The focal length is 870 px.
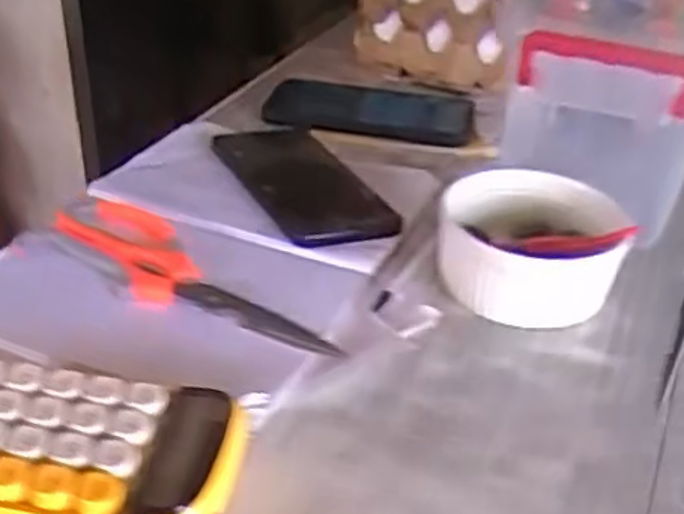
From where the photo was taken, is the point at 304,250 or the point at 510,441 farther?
the point at 304,250

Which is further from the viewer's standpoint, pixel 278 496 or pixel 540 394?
pixel 540 394

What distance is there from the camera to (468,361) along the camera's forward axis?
45.5 cm

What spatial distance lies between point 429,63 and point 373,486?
0.448 metres

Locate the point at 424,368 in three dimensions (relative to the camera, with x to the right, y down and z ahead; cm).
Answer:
(4.3, 5.8, 44.6)

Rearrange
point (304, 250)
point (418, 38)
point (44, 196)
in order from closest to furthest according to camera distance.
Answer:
point (304, 250) → point (418, 38) → point (44, 196)

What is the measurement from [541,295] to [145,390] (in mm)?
222

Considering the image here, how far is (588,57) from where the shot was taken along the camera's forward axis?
0.484 m

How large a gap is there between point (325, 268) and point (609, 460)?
0.194 metres

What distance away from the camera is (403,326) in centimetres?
47.0

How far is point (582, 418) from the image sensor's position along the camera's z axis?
1.417 feet

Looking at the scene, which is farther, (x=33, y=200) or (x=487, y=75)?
(x=33, y=200)

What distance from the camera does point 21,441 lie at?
14.08 inches

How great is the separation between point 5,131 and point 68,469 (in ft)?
5.264

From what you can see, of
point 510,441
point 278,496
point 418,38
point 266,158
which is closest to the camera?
point 278,496

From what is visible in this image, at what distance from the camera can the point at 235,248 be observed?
1.723ft

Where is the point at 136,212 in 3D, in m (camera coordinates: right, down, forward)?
(-0.128, -0.027, 0.539)

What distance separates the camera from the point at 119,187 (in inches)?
21.85

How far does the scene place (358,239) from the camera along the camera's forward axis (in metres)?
0.536

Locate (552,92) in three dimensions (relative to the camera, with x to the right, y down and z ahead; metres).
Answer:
(0.123, -0.096, 0.518)

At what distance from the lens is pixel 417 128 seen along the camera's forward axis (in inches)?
27.47

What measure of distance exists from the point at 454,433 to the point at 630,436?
86 mm

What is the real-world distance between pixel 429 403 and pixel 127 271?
183 mm
